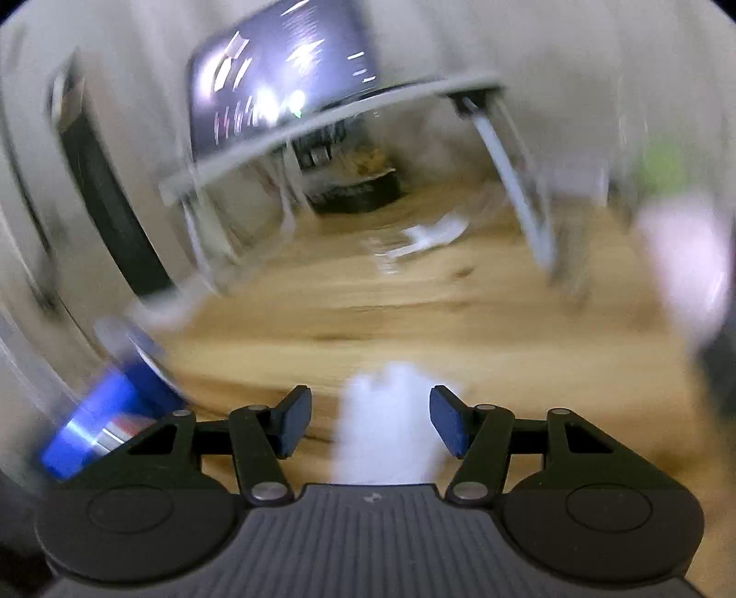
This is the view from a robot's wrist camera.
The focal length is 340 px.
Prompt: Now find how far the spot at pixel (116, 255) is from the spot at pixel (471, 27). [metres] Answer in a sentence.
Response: The real-world distance between the spot at pixel (471, 27) and the spot at pixel (116, 255) is approximately 0.741 m.

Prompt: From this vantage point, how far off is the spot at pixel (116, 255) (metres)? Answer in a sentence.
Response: From where the picture was taken, the spot at pixel (116, 255) is about 0.508 m away.

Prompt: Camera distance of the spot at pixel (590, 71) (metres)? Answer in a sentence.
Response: From the viewpoint of this photo, the spot at pixel (590, 71) is 0.362 m away.

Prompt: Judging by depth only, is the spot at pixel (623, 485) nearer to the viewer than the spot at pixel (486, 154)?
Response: Yes.

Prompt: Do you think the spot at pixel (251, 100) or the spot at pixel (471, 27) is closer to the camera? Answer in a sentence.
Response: Comparing the spot at pixel (251, 100) and the spot at pixel (471, 27), the smaller distance from the camera belongs to the spot at pixel (251, 100).

